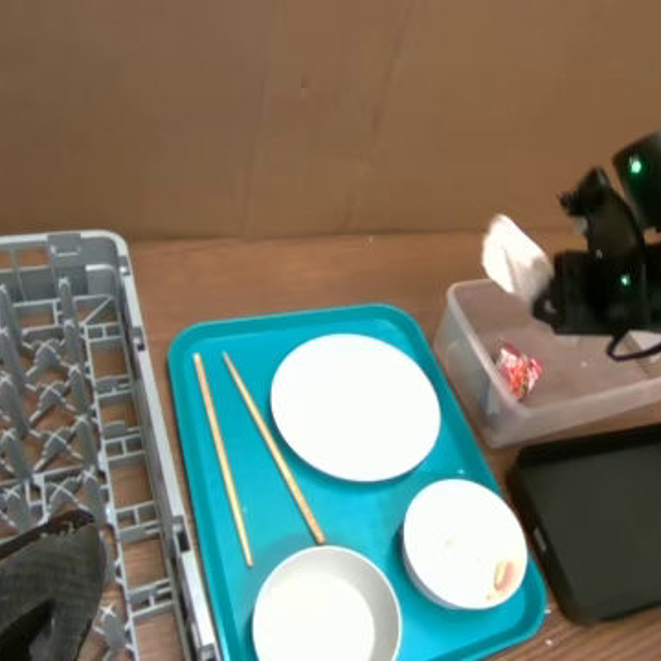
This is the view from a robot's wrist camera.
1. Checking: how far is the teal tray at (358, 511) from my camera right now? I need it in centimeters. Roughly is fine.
59 cm
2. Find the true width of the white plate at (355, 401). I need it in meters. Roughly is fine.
0.18 m
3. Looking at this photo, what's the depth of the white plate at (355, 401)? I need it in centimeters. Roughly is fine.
66 cm
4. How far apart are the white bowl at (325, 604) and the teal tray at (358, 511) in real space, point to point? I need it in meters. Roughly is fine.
0.10 m
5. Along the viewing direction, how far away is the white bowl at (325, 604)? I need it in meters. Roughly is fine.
0.52 m
